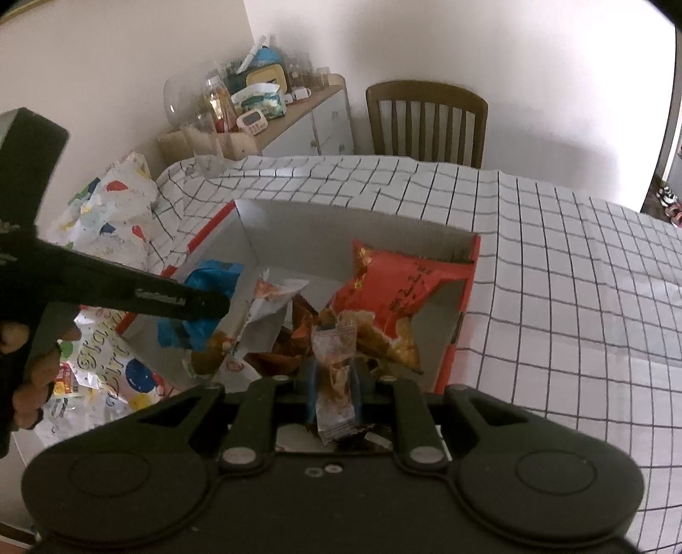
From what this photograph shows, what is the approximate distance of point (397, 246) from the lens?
11.76 inches

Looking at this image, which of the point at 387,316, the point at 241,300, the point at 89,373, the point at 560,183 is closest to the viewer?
the point at 387,316

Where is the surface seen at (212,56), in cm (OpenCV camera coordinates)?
(-41.5, -79.5, 80.5)

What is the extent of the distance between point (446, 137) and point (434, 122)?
2.91 inches

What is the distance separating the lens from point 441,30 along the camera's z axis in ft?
2.415

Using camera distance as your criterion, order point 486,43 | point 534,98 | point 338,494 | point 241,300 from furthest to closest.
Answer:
point 534,98 → point 486,43 → point 241,300 → point 338,494

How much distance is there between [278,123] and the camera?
2.497ft

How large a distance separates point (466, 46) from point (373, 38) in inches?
12.71

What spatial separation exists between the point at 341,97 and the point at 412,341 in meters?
1.082

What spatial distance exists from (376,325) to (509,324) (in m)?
0.185

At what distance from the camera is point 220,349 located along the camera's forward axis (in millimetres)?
311

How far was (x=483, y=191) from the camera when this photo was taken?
45.9cm

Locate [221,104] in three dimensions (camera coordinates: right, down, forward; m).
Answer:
(-0.277, -0.455, 0.651)

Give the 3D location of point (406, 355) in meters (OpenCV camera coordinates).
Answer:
(0.049, 0.046, 0.211)

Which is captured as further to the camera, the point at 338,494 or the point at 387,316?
the point at 387,316

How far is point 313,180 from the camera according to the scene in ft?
1.814

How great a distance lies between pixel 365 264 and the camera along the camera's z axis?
0.764 ft

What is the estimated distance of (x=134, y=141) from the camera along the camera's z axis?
26.38 inches

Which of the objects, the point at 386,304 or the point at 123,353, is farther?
the point at 123,353

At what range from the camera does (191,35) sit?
69.1cm

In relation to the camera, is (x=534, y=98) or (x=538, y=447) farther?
(x=534, y=98)

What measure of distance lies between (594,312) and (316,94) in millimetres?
1010

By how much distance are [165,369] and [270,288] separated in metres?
0.154
